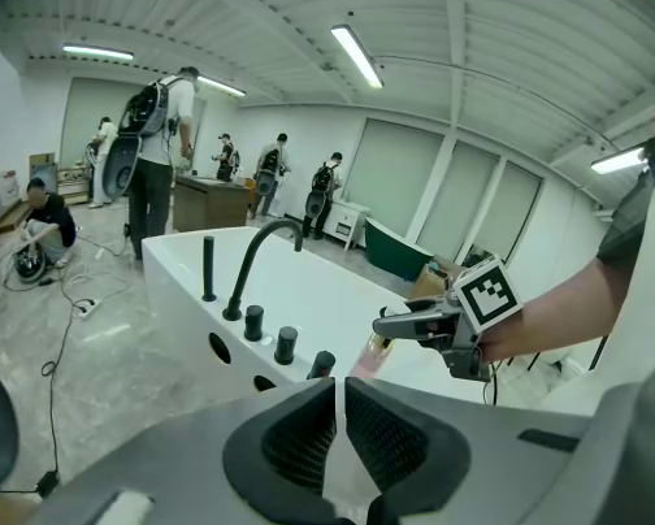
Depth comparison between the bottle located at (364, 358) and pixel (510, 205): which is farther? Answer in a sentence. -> Between the bottle located at (364, 358) and pixel (510, 205), the object deeper in the scene is pixel (510, 205).
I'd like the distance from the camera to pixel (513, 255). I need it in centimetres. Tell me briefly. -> The depth of pixel (513, 255) is 259.3 centimetres.
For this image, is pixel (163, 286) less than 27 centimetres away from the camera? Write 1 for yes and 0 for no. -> 0
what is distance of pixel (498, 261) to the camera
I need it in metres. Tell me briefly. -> Pixel (498, 261) is at a depth of 0.173 metres.
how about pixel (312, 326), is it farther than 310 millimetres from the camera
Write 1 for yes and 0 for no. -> 1
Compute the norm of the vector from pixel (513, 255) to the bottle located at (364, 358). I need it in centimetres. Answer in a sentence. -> The vector from pixel (513, 255) to the bottle located at (364, 358) has a length of 390.3 centimetres.
